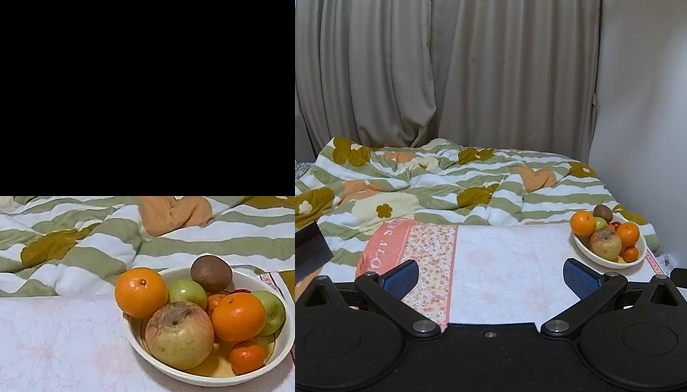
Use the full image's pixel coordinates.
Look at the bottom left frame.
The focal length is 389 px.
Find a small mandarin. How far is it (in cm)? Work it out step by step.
Location: (247, 356)
Endpoints: (229, 362), (264, 351)
Size in the image = sqrt((264 - 229)^2 + (362 - 351)^2) = 37 px
Actual size: about 4.0 cm
Depth = focal length * actual size / size in the image = 389 * 4.0 / 37 = 42.1 cm
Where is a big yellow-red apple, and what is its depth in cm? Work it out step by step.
Location: (180, 335)
Endpoints: (156, 311), (204, 360)
Size in the image = sqrt((204 - 156)^2 + (360 - 311)^2) = 69 px
Actual size: about 7.1 cm
Depth = focal length * actual size / size in the image = 389 * 7.1 / 69 = 40.0 cm
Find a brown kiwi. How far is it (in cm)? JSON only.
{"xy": [211, 273], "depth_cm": 47.0}
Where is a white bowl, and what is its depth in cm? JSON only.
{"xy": [214, 380], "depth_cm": 37.7}
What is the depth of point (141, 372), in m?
0.426
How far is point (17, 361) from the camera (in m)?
0.433
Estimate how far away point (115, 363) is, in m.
0.436
